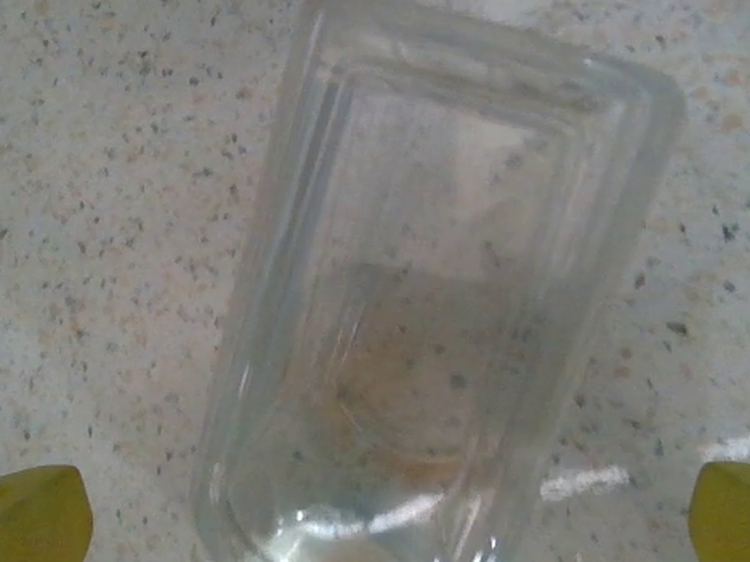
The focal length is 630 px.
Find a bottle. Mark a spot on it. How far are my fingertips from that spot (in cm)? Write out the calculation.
Where the fingertips would meet: pixel (388, 497), depth ≈ 9.3 cm
Bottle: pixel (463, 168), depth ≈ 14.3 cm
Forward = object depth - fingertip depth = 14.3 - 9.3 = 5.0 cm
Right of the fingertips ≈ 1.8 cm
Down from the fingertips ≈ -5.6 cm
Total distance = sqrt(forward^2 + right^2 + down^2) = sqrt(5.0^2 + 1.8^2 + (-5.6)^2) = 7.7 cm
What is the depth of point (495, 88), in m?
0.139
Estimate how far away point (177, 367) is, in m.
0.166
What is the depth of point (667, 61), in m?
0.130
